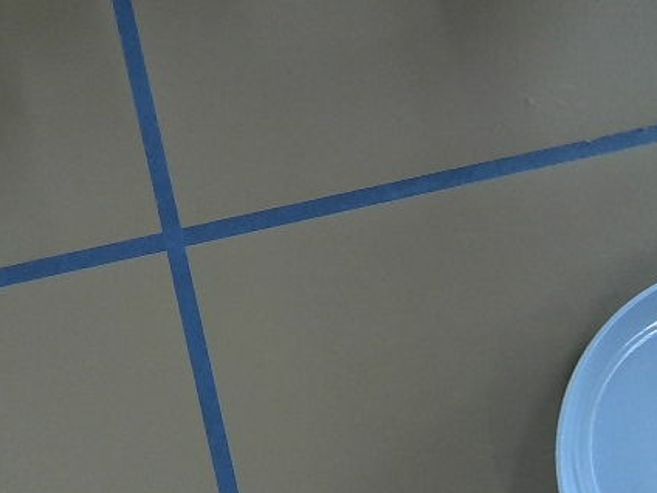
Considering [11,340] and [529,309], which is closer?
[11,340]

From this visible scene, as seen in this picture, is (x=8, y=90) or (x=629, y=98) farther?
(x=629, y=98)

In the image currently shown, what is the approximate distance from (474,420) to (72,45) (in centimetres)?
29.5

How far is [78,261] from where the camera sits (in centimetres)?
37.8

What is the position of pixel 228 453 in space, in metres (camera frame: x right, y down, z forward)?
(-0.053, 0.109, 0.374)

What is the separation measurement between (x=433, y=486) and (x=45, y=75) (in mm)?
301

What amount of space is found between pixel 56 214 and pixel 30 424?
0.11 meters

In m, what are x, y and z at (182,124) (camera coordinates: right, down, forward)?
(-0.078, -0.065, 0.390)

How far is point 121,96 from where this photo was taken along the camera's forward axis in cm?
38.9

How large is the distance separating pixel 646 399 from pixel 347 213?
19.3 cm

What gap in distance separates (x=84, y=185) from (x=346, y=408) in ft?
0.60

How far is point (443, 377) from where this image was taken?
0.39 m

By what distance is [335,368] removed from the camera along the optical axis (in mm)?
383

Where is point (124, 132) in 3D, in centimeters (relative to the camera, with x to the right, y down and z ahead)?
(-10.9, -6.0, 38.7)

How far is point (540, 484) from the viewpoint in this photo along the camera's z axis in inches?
15.25

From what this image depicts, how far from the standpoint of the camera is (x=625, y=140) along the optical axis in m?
0.41

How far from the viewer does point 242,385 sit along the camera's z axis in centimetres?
37.8

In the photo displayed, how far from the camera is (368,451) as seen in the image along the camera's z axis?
38.0 centimetres

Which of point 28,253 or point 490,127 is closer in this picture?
point 28,253

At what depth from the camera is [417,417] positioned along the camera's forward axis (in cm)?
38.4

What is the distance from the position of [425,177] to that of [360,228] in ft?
0.15
